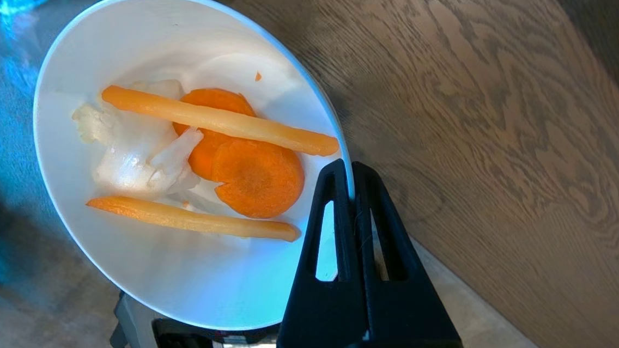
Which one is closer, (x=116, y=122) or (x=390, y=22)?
(x=116, y=122)

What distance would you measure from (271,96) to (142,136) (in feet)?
0.176

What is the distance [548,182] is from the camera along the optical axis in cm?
62.4

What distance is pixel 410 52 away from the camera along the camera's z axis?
21.38 inches

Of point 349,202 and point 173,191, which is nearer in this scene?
point 349,202

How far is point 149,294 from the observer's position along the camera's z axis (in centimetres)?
14.4

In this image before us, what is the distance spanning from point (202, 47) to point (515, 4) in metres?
0.523

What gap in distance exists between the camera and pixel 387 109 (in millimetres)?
597

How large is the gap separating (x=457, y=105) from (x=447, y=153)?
90mm

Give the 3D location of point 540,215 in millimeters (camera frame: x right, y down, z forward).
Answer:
(452, 81, 664)

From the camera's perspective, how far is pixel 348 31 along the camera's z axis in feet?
1.776

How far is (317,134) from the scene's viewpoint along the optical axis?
0.442ft

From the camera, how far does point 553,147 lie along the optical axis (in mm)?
589

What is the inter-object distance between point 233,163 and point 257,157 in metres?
0.011

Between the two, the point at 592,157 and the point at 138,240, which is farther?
the point at 592,157

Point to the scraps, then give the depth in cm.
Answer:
[205,161], 15.1 cm

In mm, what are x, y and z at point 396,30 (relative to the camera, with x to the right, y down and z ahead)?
(133, -217, 530)

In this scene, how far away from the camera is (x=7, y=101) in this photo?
69.0 cm

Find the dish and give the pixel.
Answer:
(150, 270)
